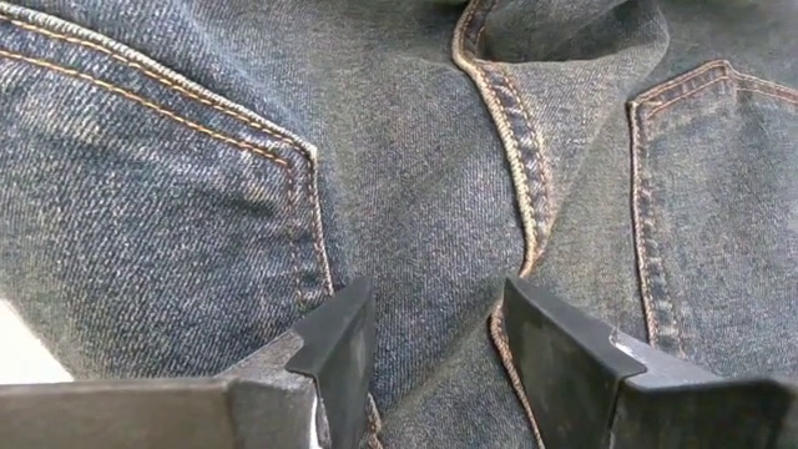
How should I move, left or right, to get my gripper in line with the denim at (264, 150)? left
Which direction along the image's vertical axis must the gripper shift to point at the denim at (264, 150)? up
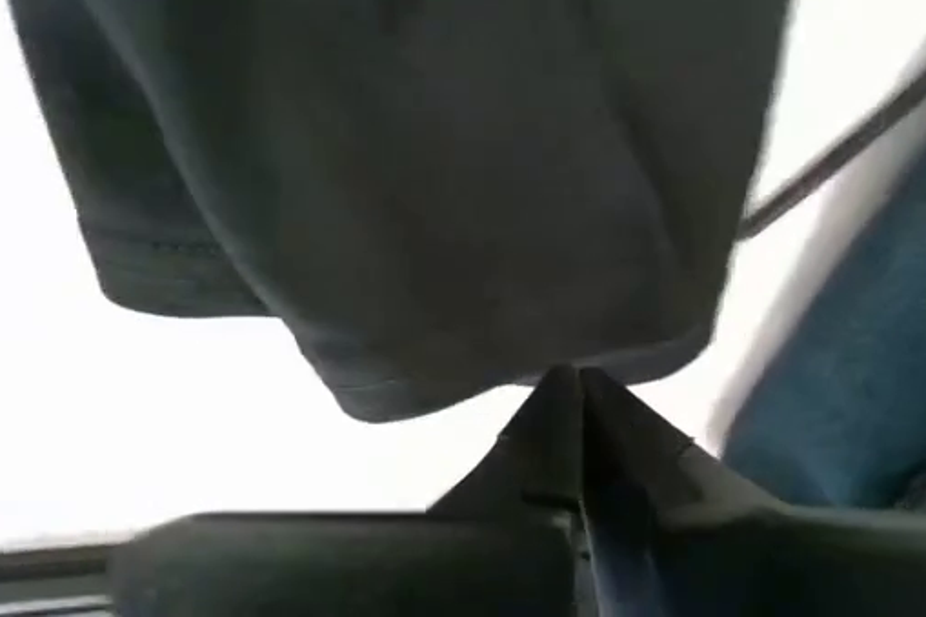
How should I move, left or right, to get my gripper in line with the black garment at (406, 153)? left
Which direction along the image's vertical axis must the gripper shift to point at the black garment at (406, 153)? up
